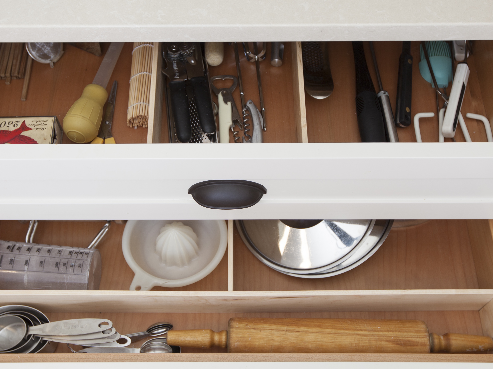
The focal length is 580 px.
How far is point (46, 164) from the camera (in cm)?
58.9
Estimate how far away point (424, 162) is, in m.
0.580
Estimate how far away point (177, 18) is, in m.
0.627
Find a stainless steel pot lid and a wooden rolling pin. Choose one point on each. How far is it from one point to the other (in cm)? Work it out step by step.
Stainless steel pot lid: at (304, 241), depth ≈ 79.8 cm
Wooden rolling pin: at (329, 337), depth ≈ 69.6 cm
Offset in the image plane ≈ 10.7 cm
Depth offset = 79.8 - 69.6 = 10.2 cm
Distance = sqrt(offset in the image plane^2 + depth offset^2) = sqrt(10.7^2 + 10.2^2) = 14.8 cm
